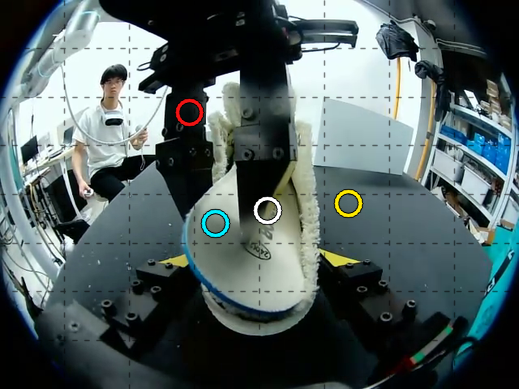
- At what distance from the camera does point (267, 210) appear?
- Approximately 3.0 inches.
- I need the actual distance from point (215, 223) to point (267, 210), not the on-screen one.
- It comes to 1.0 inches.
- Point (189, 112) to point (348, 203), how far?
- 8.6 inches or so.
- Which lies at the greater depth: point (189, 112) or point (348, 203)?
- Point (348, 203) is the farther one.
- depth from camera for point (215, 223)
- 3.0 inches or so.
